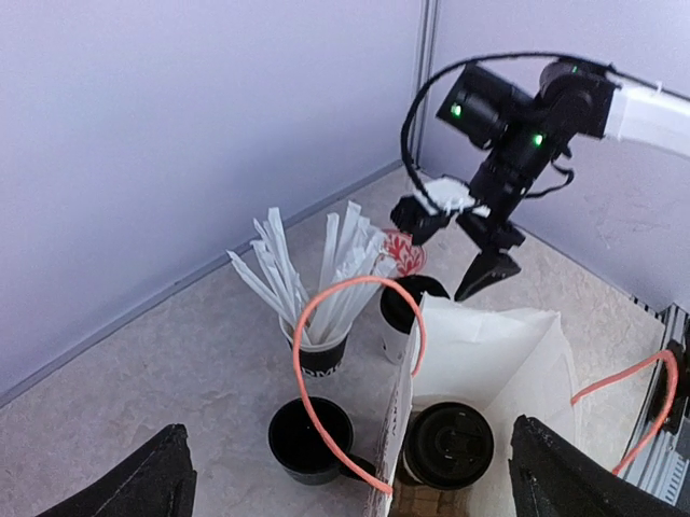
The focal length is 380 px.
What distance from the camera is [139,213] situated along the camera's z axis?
20.49 inches

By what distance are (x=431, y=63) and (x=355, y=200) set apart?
37.7cm

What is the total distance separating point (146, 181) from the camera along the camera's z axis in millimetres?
502

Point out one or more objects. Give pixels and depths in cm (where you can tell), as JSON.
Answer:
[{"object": "squat black mug", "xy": [311, 435]}, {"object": "black lid", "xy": [447, 444], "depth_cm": 32.1}]

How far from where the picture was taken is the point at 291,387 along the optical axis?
495mm

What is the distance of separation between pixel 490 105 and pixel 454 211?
0.110 m

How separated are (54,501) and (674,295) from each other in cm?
115.1

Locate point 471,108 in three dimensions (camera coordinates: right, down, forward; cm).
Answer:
(11.8, -14.2, 32.7)

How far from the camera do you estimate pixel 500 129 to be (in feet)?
1.093

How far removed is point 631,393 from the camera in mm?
471

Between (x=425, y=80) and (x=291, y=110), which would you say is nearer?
(x=291, y=110)

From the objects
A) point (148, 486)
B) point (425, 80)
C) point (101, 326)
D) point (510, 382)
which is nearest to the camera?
point (148, 486)

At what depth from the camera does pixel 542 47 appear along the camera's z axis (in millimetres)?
586

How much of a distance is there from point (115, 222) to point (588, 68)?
61.6 cm

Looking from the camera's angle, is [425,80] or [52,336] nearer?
[52,336]

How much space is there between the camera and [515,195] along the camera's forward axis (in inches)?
14.07

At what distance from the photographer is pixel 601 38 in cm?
49.0

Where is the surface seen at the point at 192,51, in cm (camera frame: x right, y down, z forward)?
(-21.1, -28.6, 44.1)
